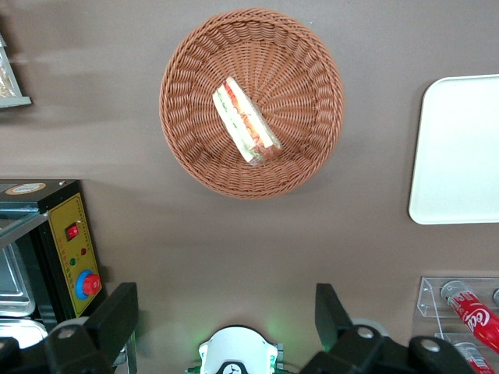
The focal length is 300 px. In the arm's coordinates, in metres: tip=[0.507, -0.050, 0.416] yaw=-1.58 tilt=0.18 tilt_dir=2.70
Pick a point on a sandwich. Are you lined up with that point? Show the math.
Sandwich: pixel (245, 120)
Spot straight below the gripper: (256, 162)
Gap right in the image ≈ -0.018 m
Gap up in the image ≈ 0.057 m
Image right, in the arm's axes = (cos(yaw), sin(yaw)) = (cos(-1.58), sin(-1.58)) = (-0.009, -1.000)
Image up, in the arm's axes = (-sin(yaw), cos(yaw)) = (1.000, -0.009)
Move = gap right * image right + gap up * image up = -0.018 * (-0.009, -1.000) + 0.057 * (1.000, -0.009) = (0.057, 0.017) m
Target = tip + move = (0.507, -0.050) + (0.057, 0.017) = (0.564, -0.033) m
Distance to move = sqrt(0.057^2 + 0.017^2) = 0.059 m
Lined up (within 0.02 m)? 0.059 >= 0.02, so no
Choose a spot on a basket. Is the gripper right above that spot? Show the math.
Basket: pixel (320, 149)
Spot straight below the gripper: (256, 162)
Gap right in the image ≈ 0.102 m
Gap up in the image ≈ 0.005 m
Image right, in the arm's axes = (cos(yaw), sin(yaw)) = (cos(-1.58), sin(-1.58)) = (-0.009, -1.000)
Image up, in the arm's axes = (-sin(yaw), cos(yaw)) = (1.000, -0.009)
Move = gap right * image right + gap up * image up = 0.102 * (-0.009, -1.000) + 0.005 * (1.000, -0.009) = (0.004, -0.102) m
Target = tip + move = (0.507, -0.050) + (0.004, -0.102) = (0.511, -0.152) m
Distance to move = sqrt(0.004^2 + (-0.102)^2) = 0.102 m
Lined up (within 0.02 m)? 0.102 >= 0.02, so no
